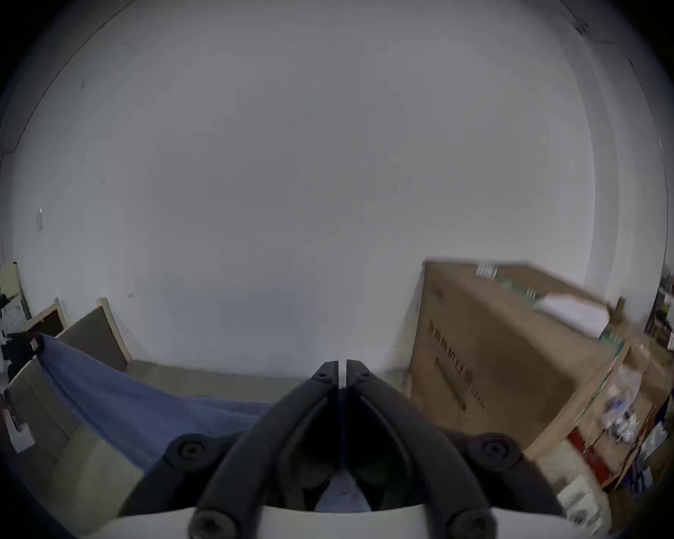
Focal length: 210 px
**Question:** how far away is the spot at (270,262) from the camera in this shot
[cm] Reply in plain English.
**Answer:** From the lens, the spot at (270,262) is about 67.7 centimeters away.

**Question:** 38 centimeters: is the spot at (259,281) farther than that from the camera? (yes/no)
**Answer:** Yes.

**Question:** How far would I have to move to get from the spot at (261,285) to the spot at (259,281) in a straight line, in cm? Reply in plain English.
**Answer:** The Euclidean distance from the spot at (261,285) to the spot at (259,281) measures 1.3 centimeters.

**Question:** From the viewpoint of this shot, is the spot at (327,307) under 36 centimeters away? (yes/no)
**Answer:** No.

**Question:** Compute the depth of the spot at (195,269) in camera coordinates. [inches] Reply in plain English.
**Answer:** The spot at (195,269) is at a depth of 26.2 inches.

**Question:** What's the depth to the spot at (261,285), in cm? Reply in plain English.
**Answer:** The camera sees the spot at (261,285) at a depth of 69.9 centimeters.

